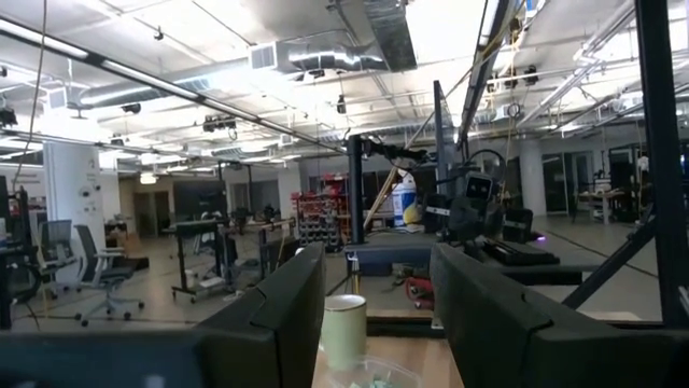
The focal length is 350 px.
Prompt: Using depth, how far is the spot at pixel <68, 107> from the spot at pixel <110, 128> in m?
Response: 0.82 m

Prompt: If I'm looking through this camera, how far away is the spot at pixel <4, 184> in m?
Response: 2.97 m

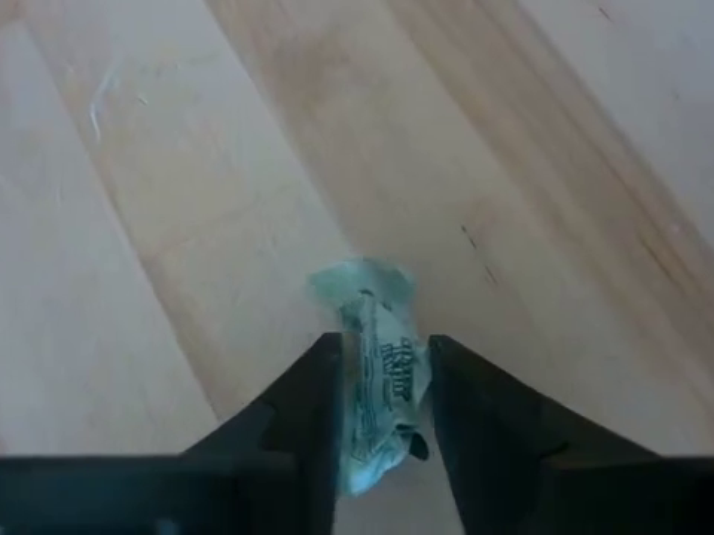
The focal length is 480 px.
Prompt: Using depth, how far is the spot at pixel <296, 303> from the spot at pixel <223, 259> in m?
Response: 0.02 m

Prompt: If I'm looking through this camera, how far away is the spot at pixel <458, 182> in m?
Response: 0.12 m

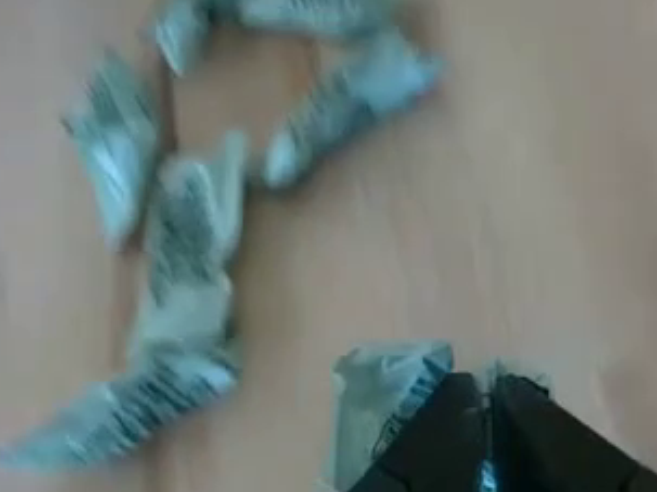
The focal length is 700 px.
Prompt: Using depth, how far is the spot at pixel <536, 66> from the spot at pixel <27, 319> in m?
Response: 0.15 m

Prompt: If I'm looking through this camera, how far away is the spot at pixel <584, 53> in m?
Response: 0.17 m

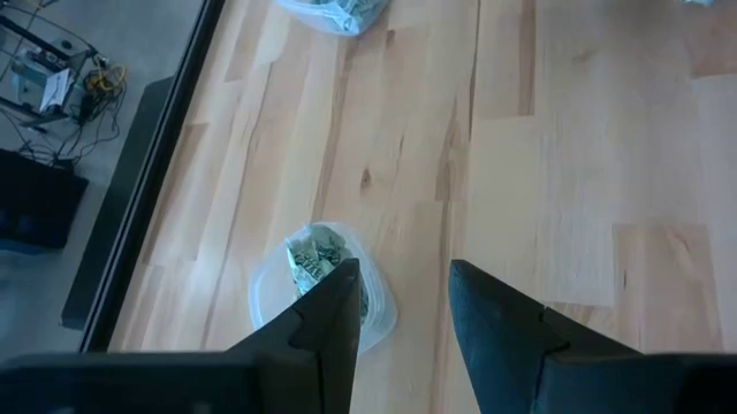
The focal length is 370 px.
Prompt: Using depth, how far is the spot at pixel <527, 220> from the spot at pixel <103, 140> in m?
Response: 2.80 m

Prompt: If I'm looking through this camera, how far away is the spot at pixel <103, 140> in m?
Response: 2.34 m

